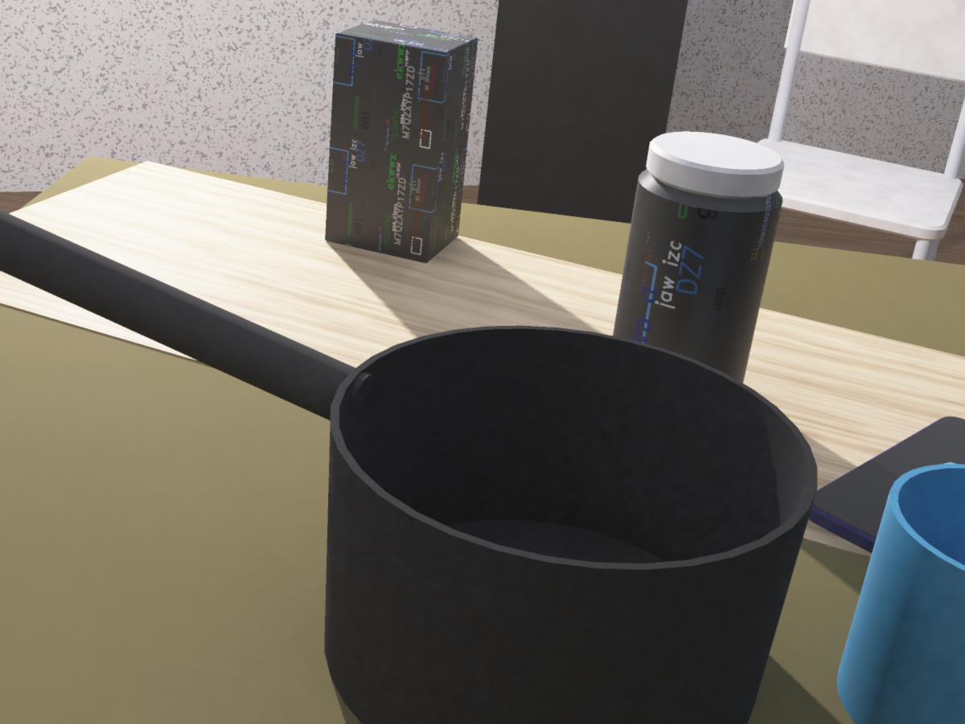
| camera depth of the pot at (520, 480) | 538 millimetres |
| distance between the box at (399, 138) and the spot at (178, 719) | 457 millimetres |
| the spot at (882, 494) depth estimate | 590 millimetres |
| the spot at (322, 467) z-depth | 577 millimetres |
